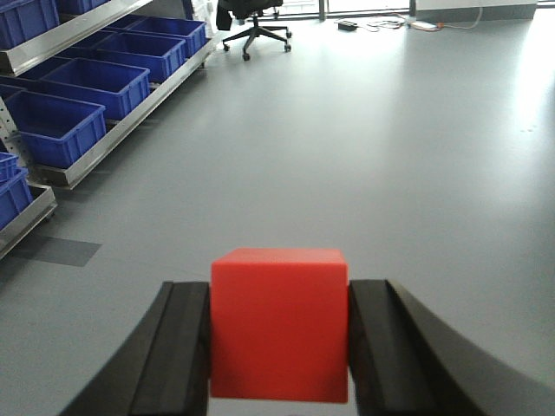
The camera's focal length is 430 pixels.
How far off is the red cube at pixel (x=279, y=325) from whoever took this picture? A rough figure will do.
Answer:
~10 centimeters
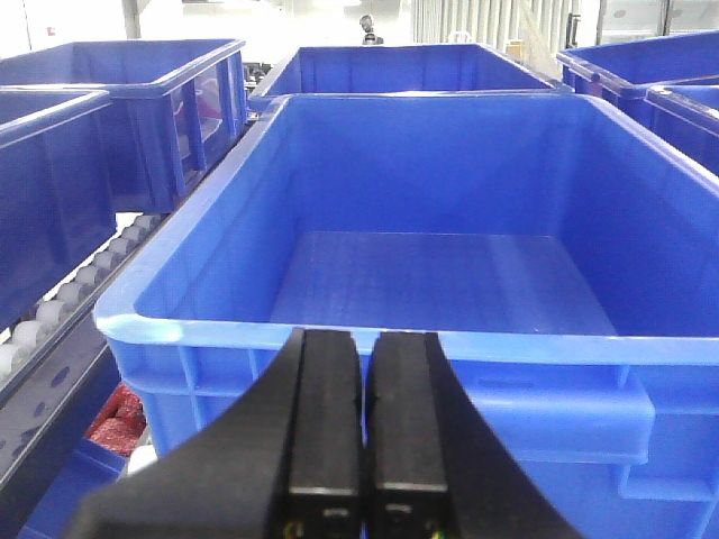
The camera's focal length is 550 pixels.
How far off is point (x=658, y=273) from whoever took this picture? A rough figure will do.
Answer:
~38 centimeters
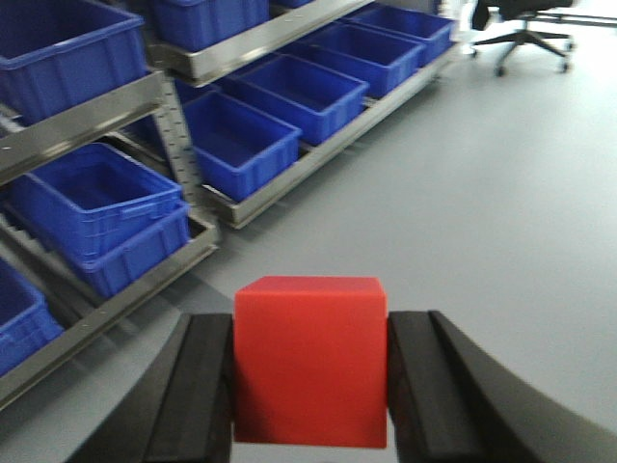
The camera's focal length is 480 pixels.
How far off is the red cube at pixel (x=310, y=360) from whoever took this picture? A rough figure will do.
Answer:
~10 centimeters
